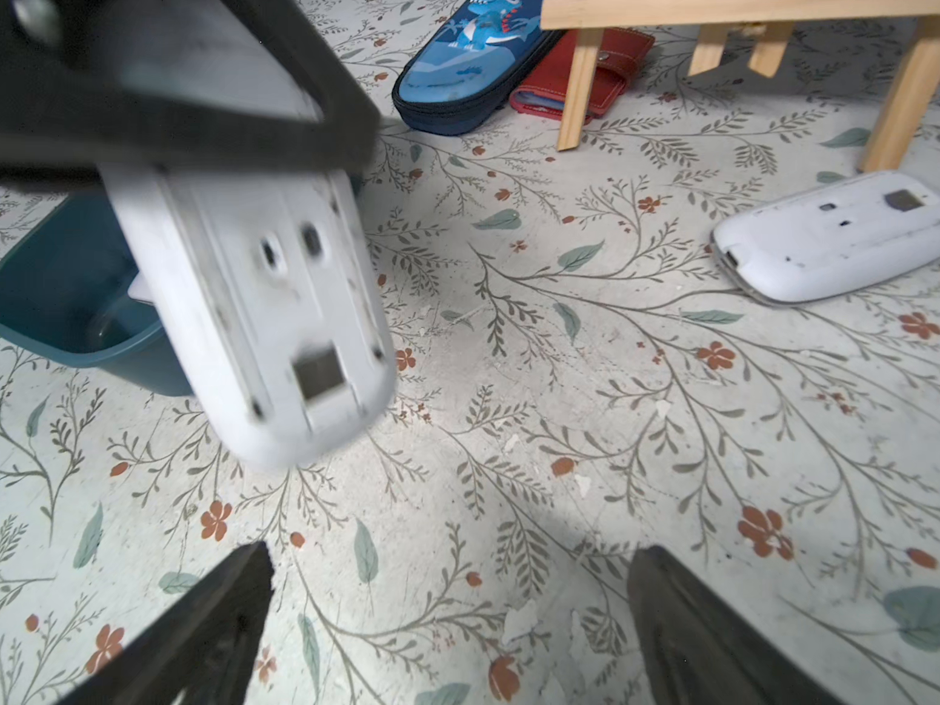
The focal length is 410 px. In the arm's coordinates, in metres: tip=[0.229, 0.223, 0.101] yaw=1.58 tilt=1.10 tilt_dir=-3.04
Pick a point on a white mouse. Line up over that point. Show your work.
White mouse: at (845, 236)
Going straight down, the gripper lands at: (496, 604)
Offset right in the picture ~ 0.179 m
Offset up in the picture ~ 0.137 m
Picture right, in the arm's axes = (cos(yaw), sin(yaw)) = (cos(1.58), sin(1.58)) = (-0.009, 1.000)
Picture up, in the arm's axes = (-sin(yaw), cos(yaw)) = (-1.000, -0.009)
Move = offset right * picture right + offset up * picture up = 0.179 * (-0.009, 1.000) + 0.137 * (-1.000, -0.009) = (-0.139, 0.178) m
Goal = tip + move = (0.229, 0.223) + (-0.139, 0.178) = (0.090, 0.401) m
Length of the move = sqrt((-0.139)**2 + 0.178**2) = 0.226 m
Lined up before moving (within 0.02 m)? 0.226 >= 0.02, so no
